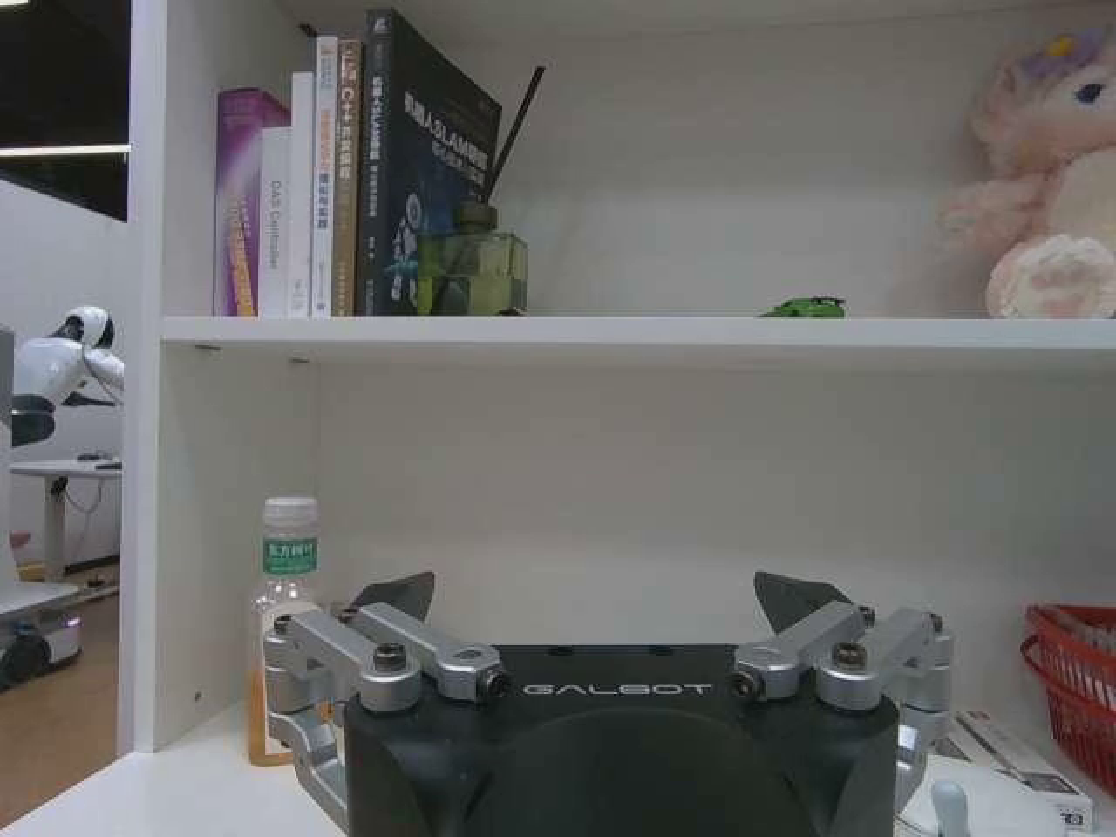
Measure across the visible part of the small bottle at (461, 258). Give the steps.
True span: about 9.4 cm
Opposite edges: (419, 258), (525, 258)
Span in pixels = 525 - 419 = 106 px
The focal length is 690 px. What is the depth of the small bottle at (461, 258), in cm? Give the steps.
Depth = focal length * true span / span in pixels = 690 * 9.4 / 106 = 61.2 cm
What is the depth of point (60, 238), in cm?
389.0
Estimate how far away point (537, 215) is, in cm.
71.8
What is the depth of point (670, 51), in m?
0.69
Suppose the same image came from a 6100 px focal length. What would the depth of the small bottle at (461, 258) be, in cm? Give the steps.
Depth = focal length * true span / span in pixels = 6100 * 9.4 / 106 = 540.9 cm
